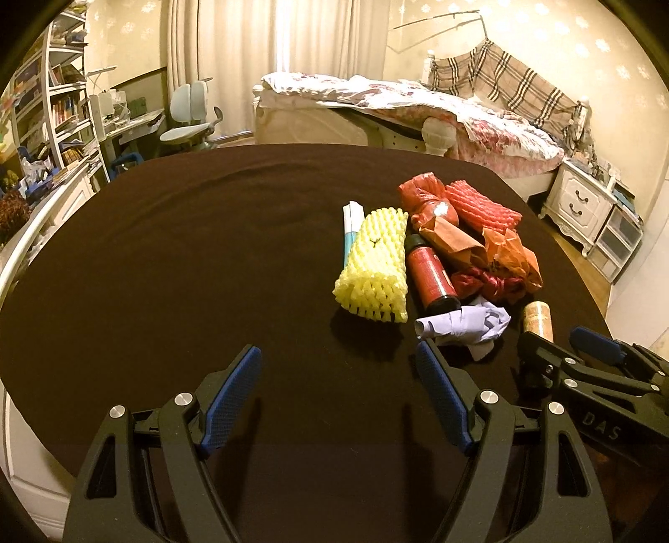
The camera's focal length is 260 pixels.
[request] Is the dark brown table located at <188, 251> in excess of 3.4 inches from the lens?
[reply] Yes
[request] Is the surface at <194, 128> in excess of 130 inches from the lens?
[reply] No
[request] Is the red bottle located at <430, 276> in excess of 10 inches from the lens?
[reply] No
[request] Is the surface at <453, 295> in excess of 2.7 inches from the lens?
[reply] Yes
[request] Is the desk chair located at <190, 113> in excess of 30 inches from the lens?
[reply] Yes
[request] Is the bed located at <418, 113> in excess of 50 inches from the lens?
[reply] No
